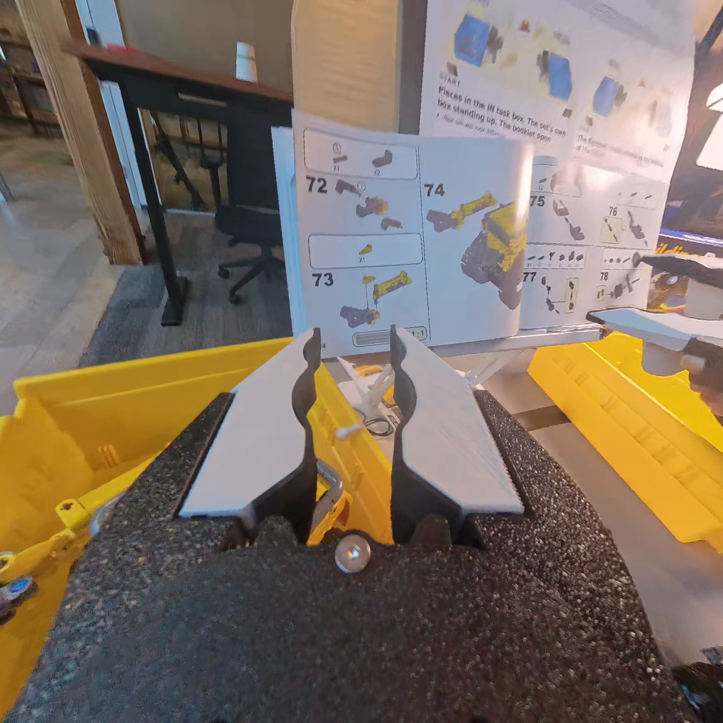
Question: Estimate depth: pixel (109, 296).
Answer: approx. 168.7 cm

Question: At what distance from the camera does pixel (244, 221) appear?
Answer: approx. 174.2 cm

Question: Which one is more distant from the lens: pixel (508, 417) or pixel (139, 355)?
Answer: pixel (139, 355)

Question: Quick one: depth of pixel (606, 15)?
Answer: approx. 22.9 cm

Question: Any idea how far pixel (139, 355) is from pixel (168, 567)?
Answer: approx. 162.6 cm

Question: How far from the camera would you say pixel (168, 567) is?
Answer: approx. 5.4 cm

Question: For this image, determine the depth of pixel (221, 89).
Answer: approx. 104.4 cm

